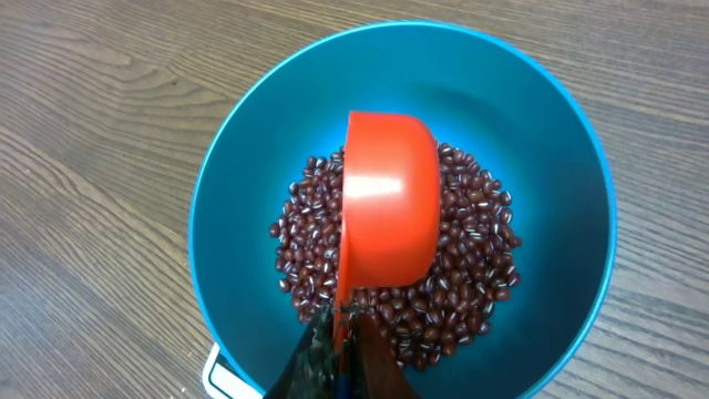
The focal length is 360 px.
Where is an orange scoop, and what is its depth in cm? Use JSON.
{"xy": [392, 184], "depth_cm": 10.1}
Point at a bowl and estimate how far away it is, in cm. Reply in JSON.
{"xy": [434, 71], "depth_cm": 17.4}
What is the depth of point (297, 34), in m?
0.31
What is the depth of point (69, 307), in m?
0.29
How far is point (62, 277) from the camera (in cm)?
30.0
